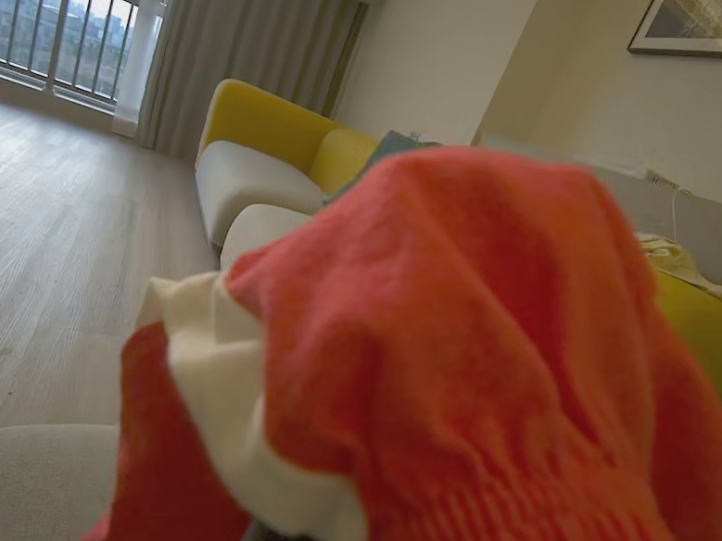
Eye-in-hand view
I need to know which of the spot at pixel (631, 63) and the spot at pixel (184, 169) is farther from the camera. -> The spot at pixel (184, 169)
If I'm looking through this camera, how far away is the spot at pixel (95, 163)? Answer in m. -> 2.37 m
The spot at pixel (77, 101) and the spot at pixel (584, 11): which of them is farther from the lens? -> The spot at pixel (77, 101)
From where this photo was taken, how far away is the spot at pixel (686, 122)? Answer in m. -> 1.47 m
What's the distance from my viewpoint to the spot at pixel (148, 170)? Answer in m. -> 2.62 m
what's the real distance the spot at pixel (77, 101) to the spot at pixel (184, 169)
Answer in m. -> 0.90 m
Estimate the distance that separates the spot at pixel (148, 170) and the spot at pixel (686, 122). Answer in m. -> 2.54 m
